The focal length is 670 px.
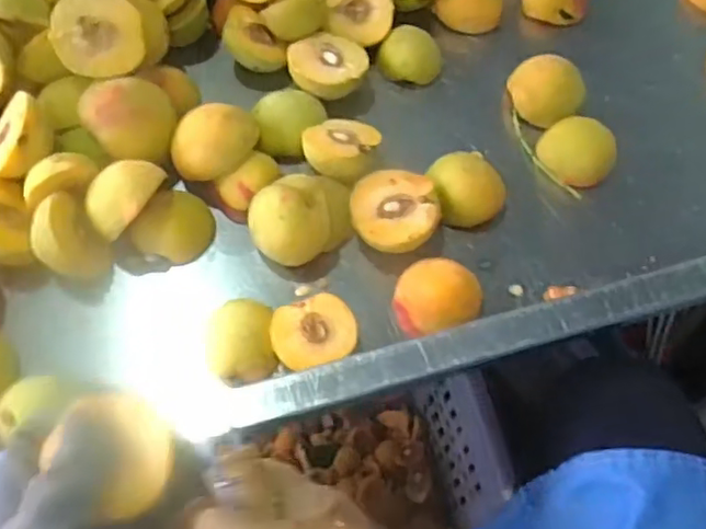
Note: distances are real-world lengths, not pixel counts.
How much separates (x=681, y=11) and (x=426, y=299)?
0.437m

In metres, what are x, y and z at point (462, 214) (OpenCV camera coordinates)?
(0.082, -0.038, 0.501)

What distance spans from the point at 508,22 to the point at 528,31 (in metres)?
0.024

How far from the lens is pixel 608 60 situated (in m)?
0.617

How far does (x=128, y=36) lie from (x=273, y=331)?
24.9 centimetres

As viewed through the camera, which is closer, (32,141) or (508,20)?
(32,141)

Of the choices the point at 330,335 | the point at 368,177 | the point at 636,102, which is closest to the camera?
the point at 330,335

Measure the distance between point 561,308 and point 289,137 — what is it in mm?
240

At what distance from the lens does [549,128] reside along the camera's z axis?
21.67 inches

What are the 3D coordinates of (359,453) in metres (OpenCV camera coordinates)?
(0.007, 0.216, 0.769)

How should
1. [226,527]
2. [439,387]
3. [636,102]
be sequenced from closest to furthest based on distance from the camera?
1. [226,527]
2. [636,102]
3. [439,387]

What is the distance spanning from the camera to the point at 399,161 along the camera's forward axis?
0.558 metres

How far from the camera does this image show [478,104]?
1.921ft

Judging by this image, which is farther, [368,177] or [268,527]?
[368,177]

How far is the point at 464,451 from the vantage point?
63.4cm

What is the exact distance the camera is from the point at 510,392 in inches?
27.00

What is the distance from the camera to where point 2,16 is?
0.482 m

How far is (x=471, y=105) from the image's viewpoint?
0.584 m

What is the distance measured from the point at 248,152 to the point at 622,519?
1.140ft

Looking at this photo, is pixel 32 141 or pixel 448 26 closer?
pixel 32 141

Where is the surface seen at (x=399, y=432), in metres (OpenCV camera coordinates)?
(0.054, 0.194, 0.776)

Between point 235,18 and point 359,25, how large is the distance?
0.108 meters

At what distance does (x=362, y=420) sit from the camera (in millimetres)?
805
